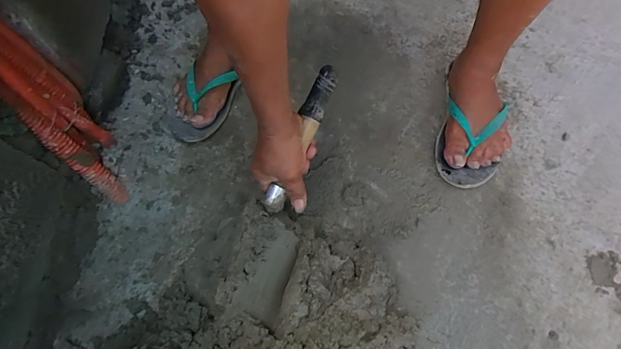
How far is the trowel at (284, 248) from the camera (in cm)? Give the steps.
Endpoints: (325, 64), (252, 318)
Actual size ≈ 36.4 cm
Size in pixels = √((325 − 252)² + (318 − 64)²) = 264 px
Focal length ≈ 370 px
Depth = focal length × actual size / size in pixels = 370 × 36.4 / 264 = 51.0 cm
